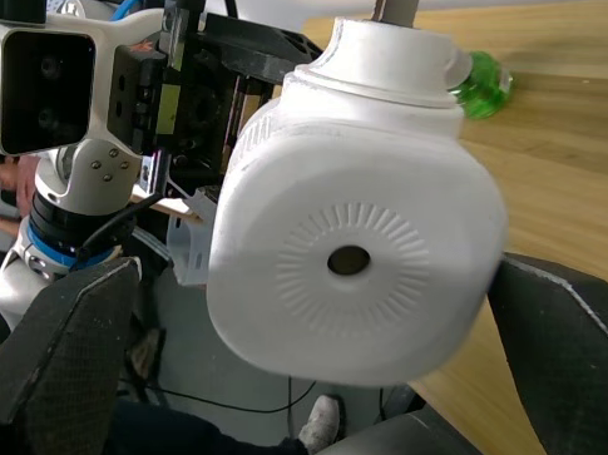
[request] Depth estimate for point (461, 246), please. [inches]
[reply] Point (461, 246) sits about 3.6 inches away.
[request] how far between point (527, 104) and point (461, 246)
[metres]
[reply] My estimate is 0.339 metres.
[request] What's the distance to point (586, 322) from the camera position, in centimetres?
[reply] 7.1 centimetres or so.
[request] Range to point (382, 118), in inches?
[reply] Approximately 3.4 inches.
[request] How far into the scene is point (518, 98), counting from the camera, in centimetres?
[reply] Estimated at 39.0 centimetres.
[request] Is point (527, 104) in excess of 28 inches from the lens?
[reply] no
